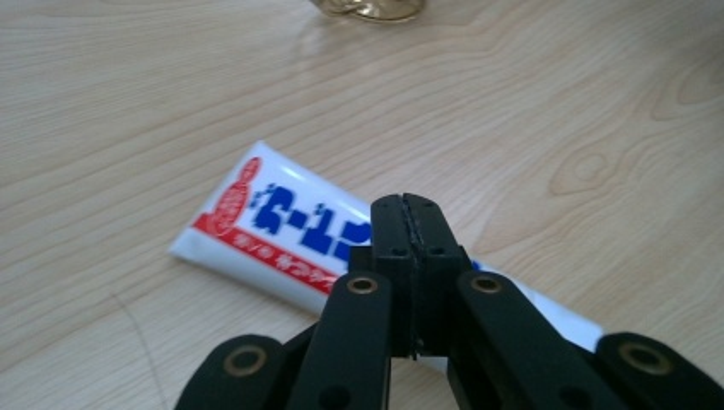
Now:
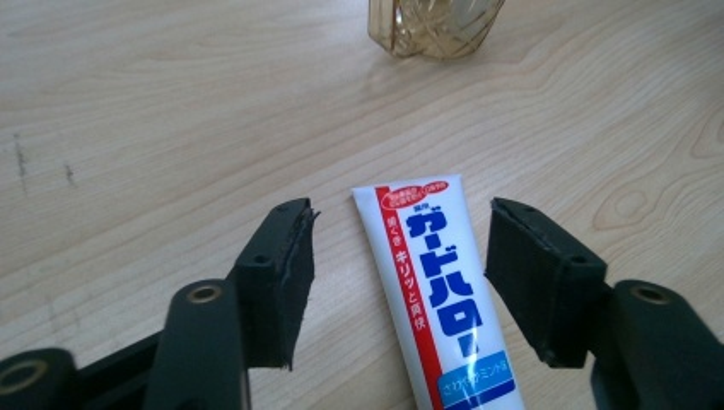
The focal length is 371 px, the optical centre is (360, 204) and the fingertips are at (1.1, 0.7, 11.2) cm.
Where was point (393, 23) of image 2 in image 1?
out of view
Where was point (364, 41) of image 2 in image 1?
[297, 1]
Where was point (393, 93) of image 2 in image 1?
[326, 53]
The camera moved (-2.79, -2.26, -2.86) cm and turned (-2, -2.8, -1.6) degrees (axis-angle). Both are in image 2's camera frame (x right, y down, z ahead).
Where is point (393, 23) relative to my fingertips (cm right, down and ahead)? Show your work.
Same point in image 1: out of view, so can't triangulate
Depth ~ 22.3 cm
Right of the camera = (x - centre x) * depth / focal length = (393 - 360) * 22.3 / 371 = 2.0 cm
Down from the camera = (y - centre y) * depth / focal length = (23 - 204) * 22.3 / 371 = -10.9 cm
From the fingertips = (right, down, depth) - fingertips = (2.0, -10.9, 22.3) - (1.1, 0.7, 11.2) = (0.9, -11.6, 11.1) cm
Between the fingers? no
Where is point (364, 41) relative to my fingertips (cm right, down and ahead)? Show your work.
Same point in image 1: (297, 1)
Lens distortion: small
Without the rotation = (297, 1) rotated by (2, 2.8, 1.6) degrees = (320, -16)
Parallax in y = -16 - 41 = -57 px
Pixels from centre = -16 - 204 = -220 px
Depth = (focal length * move down - pixels from centre * move ahead) / parallax = (371 * (-2.26) - (-220) * (-2.86)) / (-57) = (-838.46 - 629.2) / (-57) = -1467.66 / (-57) = 25.7 cm
Right of the camera = (x - centre x) * depth / focal length = (364 - 360) * 25.7 / 371 = 0.3 cm
Down from the camera = (y - centre y) * depth / focal length = (41 - 204) * 25.7 / 371 = -11.3 cm
From the fingertips = (right, down, depth) - fingertips = (0.3, -11.3, 25.7) - (1.1, 0.7, 11.2) = (-0.8, -12.0, 14.5) cm
Between the fingers? no
